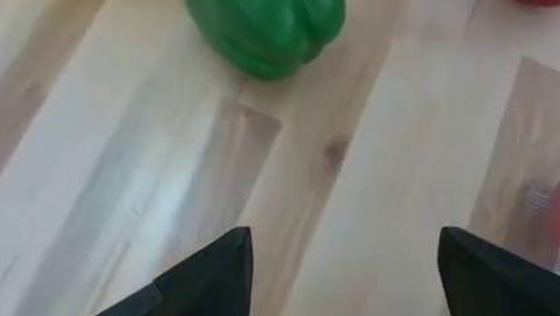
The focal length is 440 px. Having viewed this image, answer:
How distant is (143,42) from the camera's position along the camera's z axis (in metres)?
0.28

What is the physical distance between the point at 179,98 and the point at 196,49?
34mm

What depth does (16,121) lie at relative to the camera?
259mm

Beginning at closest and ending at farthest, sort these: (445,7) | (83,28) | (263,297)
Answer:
(263,297), (83,28), (445,7)

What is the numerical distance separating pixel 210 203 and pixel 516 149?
19.9 centimetres

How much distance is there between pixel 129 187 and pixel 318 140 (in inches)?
4.52

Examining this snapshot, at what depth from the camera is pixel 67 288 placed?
241mm

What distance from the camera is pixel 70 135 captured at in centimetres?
26.0

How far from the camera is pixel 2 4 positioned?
0.900ft

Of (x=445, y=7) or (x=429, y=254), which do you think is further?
(x=445, y=7)

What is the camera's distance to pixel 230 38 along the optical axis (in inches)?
9.11

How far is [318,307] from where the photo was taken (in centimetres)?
24.7

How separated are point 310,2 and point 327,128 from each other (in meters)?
0.08

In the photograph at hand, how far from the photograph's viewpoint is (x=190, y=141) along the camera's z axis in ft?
0.86

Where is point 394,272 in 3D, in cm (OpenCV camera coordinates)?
(6.8, 6.8, 25.4)

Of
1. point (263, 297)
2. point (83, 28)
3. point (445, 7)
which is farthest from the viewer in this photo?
point (445, 7)

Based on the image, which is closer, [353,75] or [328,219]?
[328,219]

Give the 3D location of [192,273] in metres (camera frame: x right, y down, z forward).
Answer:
(-0.016, 0.021, 0.079)

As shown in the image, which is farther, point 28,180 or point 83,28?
point 83,28

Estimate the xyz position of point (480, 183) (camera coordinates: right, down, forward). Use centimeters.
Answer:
(12.8, 1.6, 26.9)

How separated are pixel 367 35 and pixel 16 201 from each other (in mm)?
233

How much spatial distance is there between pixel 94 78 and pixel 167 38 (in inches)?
1.96

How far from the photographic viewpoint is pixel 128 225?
25.1 centimetres
